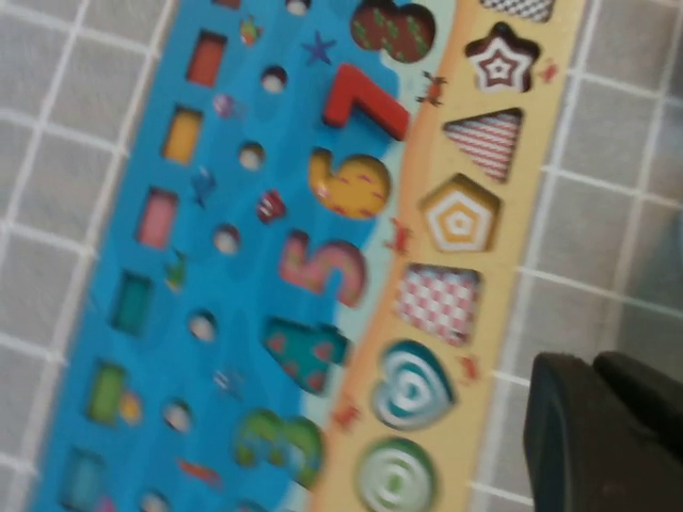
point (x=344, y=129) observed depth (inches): 12
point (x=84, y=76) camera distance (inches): 12
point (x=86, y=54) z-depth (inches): 12
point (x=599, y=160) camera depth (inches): 12
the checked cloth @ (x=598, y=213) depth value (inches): 11
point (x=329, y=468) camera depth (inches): 11
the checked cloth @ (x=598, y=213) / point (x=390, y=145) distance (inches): 4
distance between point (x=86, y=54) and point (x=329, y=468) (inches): 9
